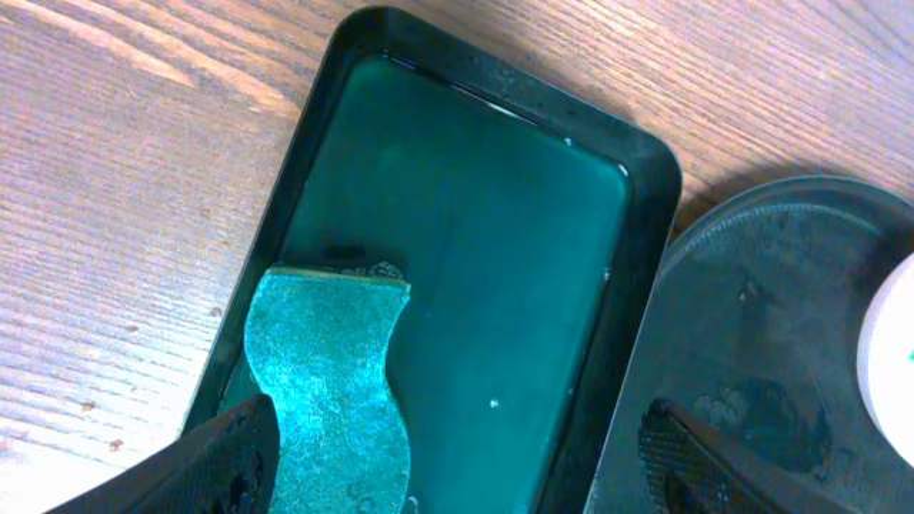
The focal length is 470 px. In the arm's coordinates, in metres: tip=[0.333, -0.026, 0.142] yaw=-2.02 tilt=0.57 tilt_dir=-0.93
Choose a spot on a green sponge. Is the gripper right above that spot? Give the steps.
Green sponge: pixel (322, 316)
Where the gripper would land: (382, 340)
Gap right in the image: about -0.028 m
Gap up in the image: about 0.011 m
Image right, in the arm's axes = (cos(yaw), sin(yaw)) = (cos(-2.02), sin(-2.02)) = (-0.434, -0.901)
Image up, in the arm's axes = (-sin(yaw), cos(yaw)) = (0.901, -0.434)
Move = gap right * image right + gap up * image up = -0.028 * (-0.434, -0.901) + 0.011 * (0.901, -0.434) = (0.022, 0.020) m
Goal = tip + move = (0.333, -0.026) + (0.022, 0.020) = (0.355, -0.006) m
Length of the move = sqrt(0.022^2 + 0.020^2) = 0.030 m
Lined up (within 0.02 m)? 0.030 >= 0.02, so no
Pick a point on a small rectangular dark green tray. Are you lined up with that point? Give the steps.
Small rectangular dark green tray: pixel (464, 177)
Where the gripper would land: (382, 340)
Gap right in the image: about 0.046 m
Gap up in the image: about 0.083 m
Image right, in the arm's axes = (cos(yaw), sin(yaw)) = (cos(-2.02), sin(-2.02)) = (-0.434, -0.901)
Image up, in the arm's axes = (-sin(yaw), cos(yaw)) = (0.901, -0.434)
Move = gap right * image right + gap up * image up = 0.046 * (-0.434, -0.901) + 0.083 * (0.901, -0.434) = (0.055, -0.077) m
Goal = tip + move = (0.333, -0.026) + (0.055, -0.077) = (0.388, -0.103) m
Length of the move = sqrt(0.055^2 + (-0.077)^2) = 0.095 m
Lined up (within 0.02 m)? 0.095 >= 0.02, so no
